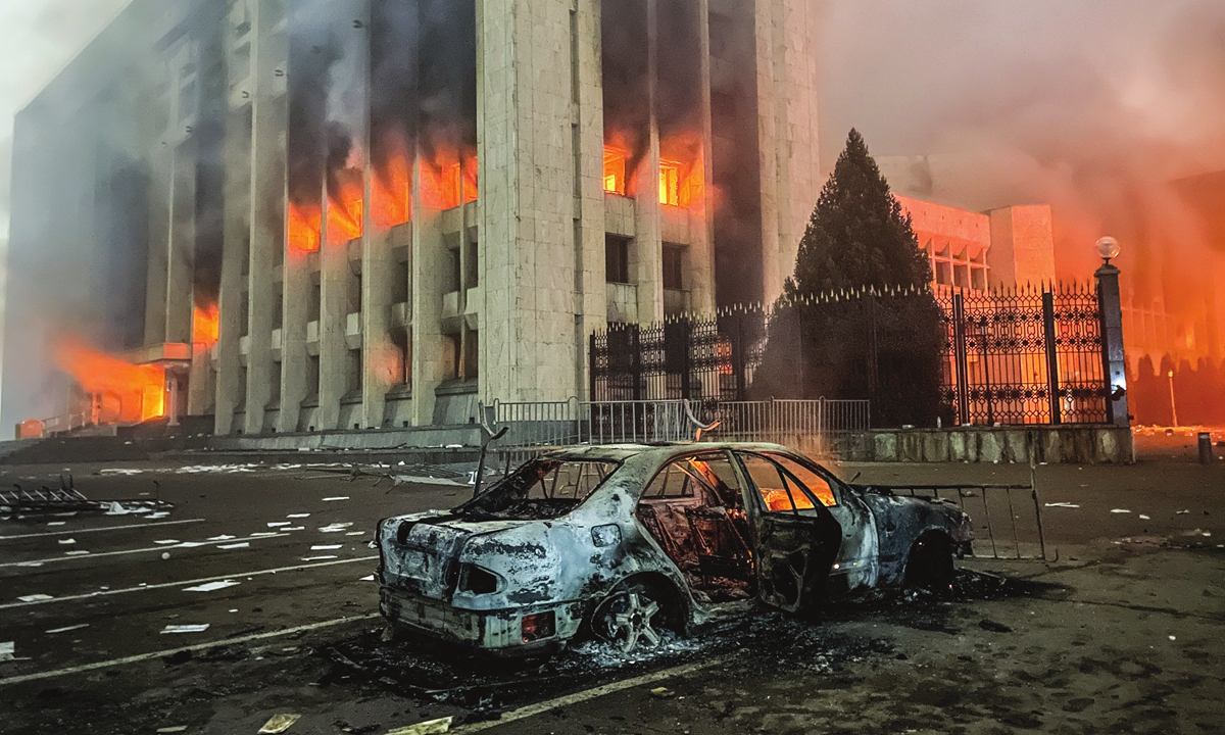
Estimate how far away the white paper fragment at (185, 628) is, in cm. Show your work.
Edge pixels: (162, 629), (208, 627)
Actual size: about 30.2 cm
Size in the image = sqrt((208 - 162)^2 + (629 - 627)^2) = 46 px
Focal length: about 840 px
Depth = focal length * actual size / size in the image = 840 * 30.2 / 46 = 551.5 cm
